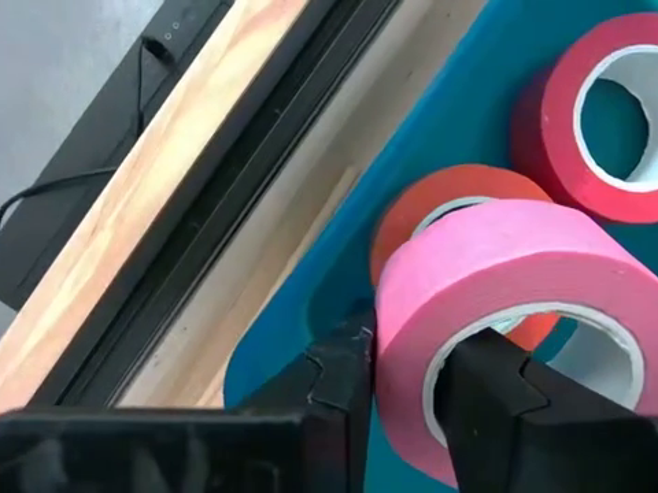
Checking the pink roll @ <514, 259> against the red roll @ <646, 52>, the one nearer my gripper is the pink roll.
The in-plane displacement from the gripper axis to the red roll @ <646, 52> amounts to 73 mm to the right and 66 mm up.
